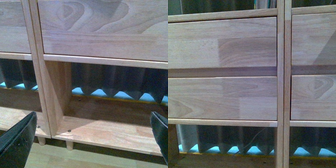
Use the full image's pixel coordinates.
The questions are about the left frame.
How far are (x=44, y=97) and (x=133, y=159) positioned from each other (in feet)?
1.665

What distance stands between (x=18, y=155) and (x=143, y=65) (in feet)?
1.128

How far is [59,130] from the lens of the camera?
61.1 centimetres

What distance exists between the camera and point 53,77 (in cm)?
46.9

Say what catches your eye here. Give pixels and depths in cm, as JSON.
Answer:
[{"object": "divider", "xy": [39, 70], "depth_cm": 41.6}]

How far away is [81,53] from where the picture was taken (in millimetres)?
363

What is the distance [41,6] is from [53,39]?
0.259ft

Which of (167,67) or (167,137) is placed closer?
(167,137)

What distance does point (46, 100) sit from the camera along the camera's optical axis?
1.577 ft

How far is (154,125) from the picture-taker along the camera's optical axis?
0.097 meters

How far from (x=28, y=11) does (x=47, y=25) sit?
5.2 centimetres

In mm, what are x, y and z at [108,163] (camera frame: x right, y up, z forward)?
(112, -362, 633)

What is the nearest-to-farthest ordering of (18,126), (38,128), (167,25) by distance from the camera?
(18,126) < (167,25) < (38,128)

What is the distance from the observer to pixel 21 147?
0.079 metres

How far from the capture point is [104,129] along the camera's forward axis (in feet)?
2.051

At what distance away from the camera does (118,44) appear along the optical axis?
1.105 feet

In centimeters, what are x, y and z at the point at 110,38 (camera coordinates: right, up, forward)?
(6.2, 10.9, 33.5)
